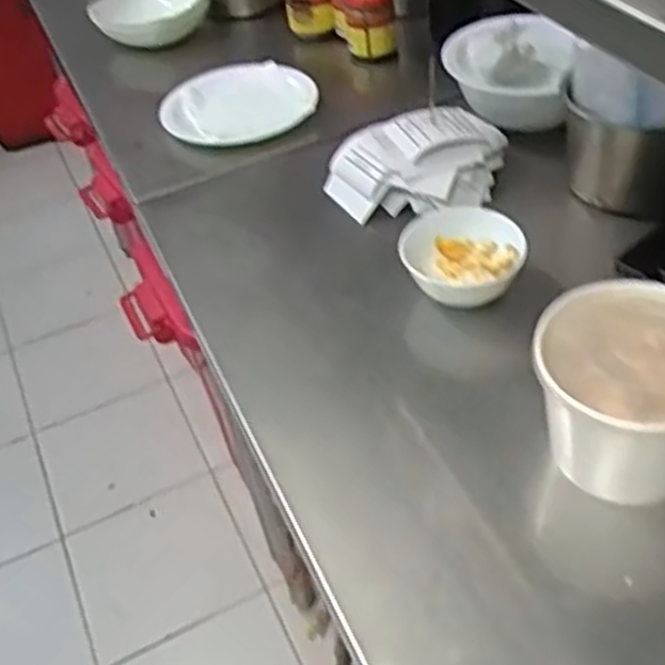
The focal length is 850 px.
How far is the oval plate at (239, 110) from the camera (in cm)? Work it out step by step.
Edges: (158, 118), (320, 95)
Actual size ≈ 20.7 cm
Apparent size = √((320 − 158)² + (118 − 95)²) = 164 px
Distance from the camera = focal length × actual size ÷ apparent size = 850 × 20.7 ÷ 164 = 107.3 cm
